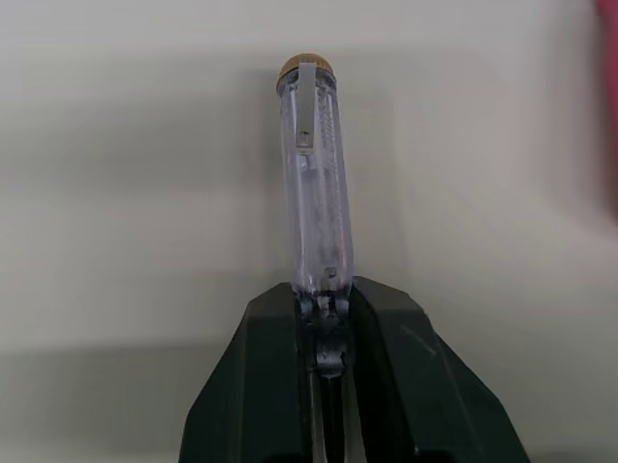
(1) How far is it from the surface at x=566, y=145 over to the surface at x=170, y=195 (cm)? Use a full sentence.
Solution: The vector from the surface at x=566, y=145 to the surface at x=170, y=195 has a length of 9cm.
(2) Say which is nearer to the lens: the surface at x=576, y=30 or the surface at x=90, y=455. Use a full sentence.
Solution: When the surface at x=576, y=30 and the surface at x=90, y=455 are compared by distance to the camera, the closer is the surface at x=90, y=455.
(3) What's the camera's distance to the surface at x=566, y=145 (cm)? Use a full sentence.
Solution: The distance between the lens and the surface at x=566, y=145 is 12cm.
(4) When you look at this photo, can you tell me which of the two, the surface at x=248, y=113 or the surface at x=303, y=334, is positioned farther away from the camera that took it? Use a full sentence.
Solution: For the surface at x=248, y=113 versus the surface at x=303, y=334, the deeper object is the surface at x=248, y=113.
